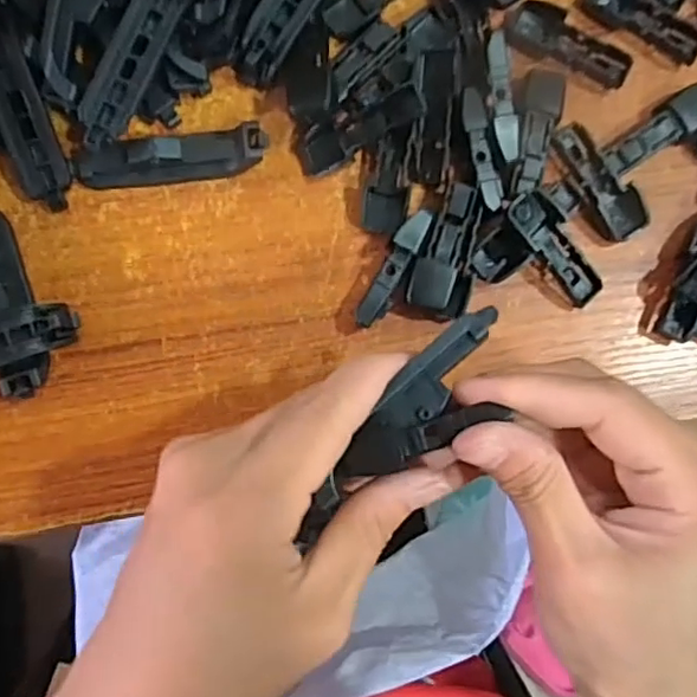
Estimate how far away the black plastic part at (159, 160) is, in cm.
26.8
